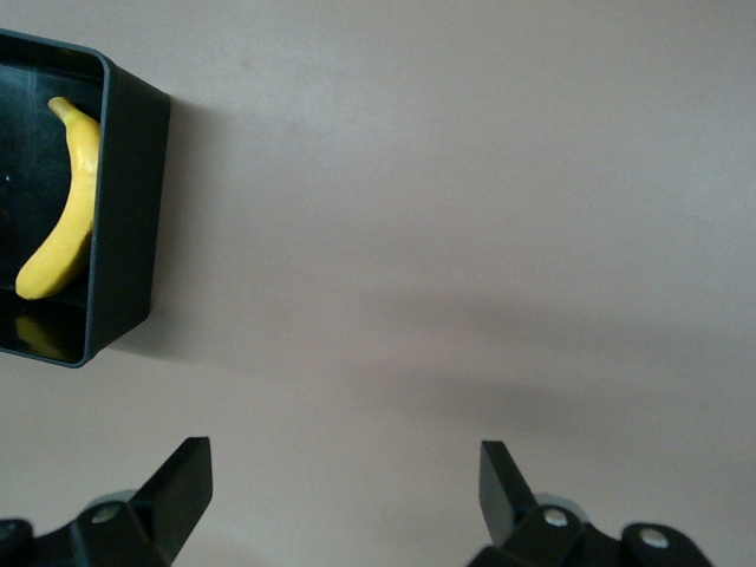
Q: To center the box near (x=124, y=213) on the gripper's axis, what sideways and vertical motion is required, in inches?
A: 7.8 to the left; 3.7 up
Q: By how much should the gripper move forward to bring its tips level with the box near (x=124, y=213), in inches? Leave out the unit.
A: 8.9
Q: Find the left/right offset of the banana near (x=65, y=213) relative to the tips of the gripper. I need it in inches.
A: 10.6 to the left
Q: How far is the banana near (x=65, y=213) beyond where the jaws currently end, along the gripper axis, in inches? Leave out the unit.
A: 10.1
